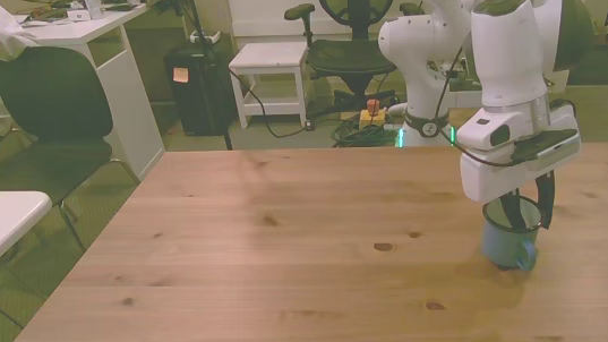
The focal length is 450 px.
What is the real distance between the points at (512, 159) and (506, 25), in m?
0.181
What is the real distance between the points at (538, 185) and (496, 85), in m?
0.182
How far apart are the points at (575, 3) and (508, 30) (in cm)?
14.5
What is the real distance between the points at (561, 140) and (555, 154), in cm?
2.1
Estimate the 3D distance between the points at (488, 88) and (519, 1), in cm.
11.2
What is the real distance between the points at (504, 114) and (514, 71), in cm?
5.7
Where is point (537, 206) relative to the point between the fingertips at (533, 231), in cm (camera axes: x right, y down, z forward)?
0.5, -3.9, -0.1
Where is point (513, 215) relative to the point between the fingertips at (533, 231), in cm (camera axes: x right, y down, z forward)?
-4.1, -2.7, -2.6
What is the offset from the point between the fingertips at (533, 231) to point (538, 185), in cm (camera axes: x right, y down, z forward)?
-0.2, -7.3, -2.3
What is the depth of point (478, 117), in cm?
63.2
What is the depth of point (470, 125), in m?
0.625
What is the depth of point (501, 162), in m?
0.621
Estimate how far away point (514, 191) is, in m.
0.649
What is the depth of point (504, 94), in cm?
58.7
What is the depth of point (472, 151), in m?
0.612
